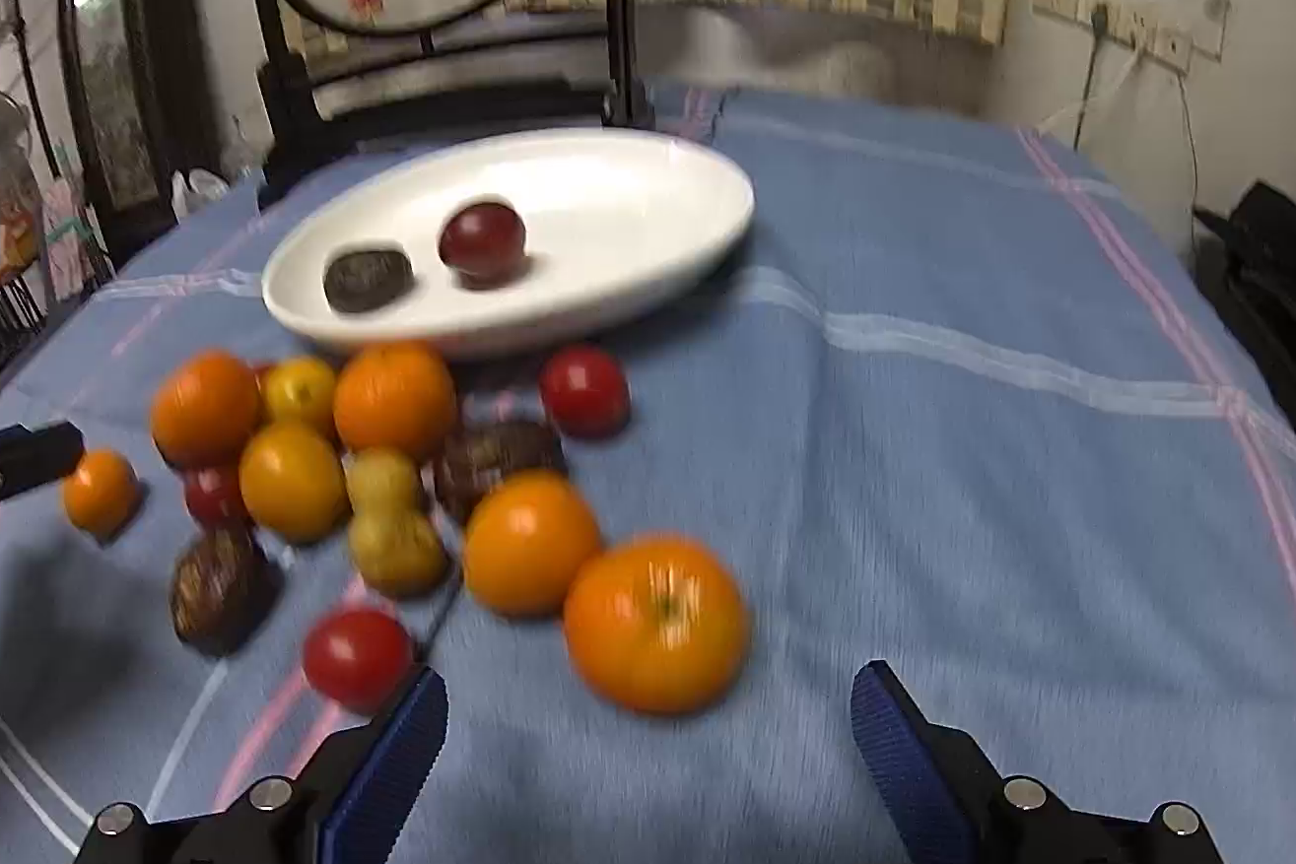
### Would the red plum lead if the large orange at pixel (655, 625) and the red plum got reeled in toward the camera together?
no

### Suppose a lens blur is added that grows stronger with distance from the camera. Which of the large orange at pixel (655, 625) or the red plum would be more blurred?
the red plum

### If the large orange at pixel (655, 625) tows the dark wrinkled fruit at pixel (368, 280) behind it, which way is the pair heading in the image, right or left?
right

### Suppose the large orange at pixel (655, 625) and the dark wrinkled fruit at pixel (368, 280) swapped positions. From the camera's view, which side of the large orange at pixel (655, 625) would the dark wrinkled fruit at pixel (368, 280) sit on, right or left?
right

